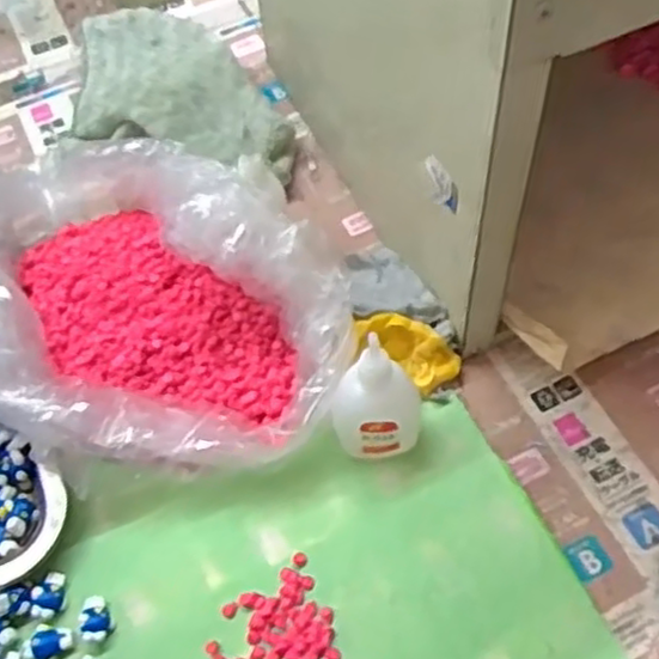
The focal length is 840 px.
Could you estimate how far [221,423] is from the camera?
42.8 centimetres

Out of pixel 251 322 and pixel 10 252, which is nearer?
pixel 251 322

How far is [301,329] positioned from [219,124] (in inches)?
8.13

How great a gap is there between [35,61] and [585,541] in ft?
1.828

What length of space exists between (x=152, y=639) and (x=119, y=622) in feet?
0.064

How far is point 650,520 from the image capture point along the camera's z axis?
16.76 inches

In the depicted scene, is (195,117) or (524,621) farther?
(195,117)

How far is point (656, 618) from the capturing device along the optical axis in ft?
1.309

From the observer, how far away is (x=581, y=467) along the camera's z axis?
0.444m

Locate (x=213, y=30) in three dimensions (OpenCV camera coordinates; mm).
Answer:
(-90, -232, 656)

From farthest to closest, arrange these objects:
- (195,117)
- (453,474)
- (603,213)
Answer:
(195,117), (603,213), (453,474)

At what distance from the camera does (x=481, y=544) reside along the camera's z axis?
0.423 metres

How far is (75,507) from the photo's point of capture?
0.446 metres

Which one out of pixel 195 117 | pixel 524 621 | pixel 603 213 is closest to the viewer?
pixel 524 621

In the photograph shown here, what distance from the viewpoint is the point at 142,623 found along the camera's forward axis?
0.423 meters

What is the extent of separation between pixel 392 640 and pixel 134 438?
163mm

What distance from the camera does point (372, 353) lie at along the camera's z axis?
0.392 m

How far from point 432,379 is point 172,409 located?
14.3 centimetres

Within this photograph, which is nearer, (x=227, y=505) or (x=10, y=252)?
(x=227, y=505)

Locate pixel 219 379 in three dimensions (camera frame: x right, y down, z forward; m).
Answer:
(-0.062, 0.028, 0.473)

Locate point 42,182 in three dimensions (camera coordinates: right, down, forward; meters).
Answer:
(-0.194, -0.100, 0.574)

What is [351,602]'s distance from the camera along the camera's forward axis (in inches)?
16.39

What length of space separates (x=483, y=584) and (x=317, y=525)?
0.090 metres
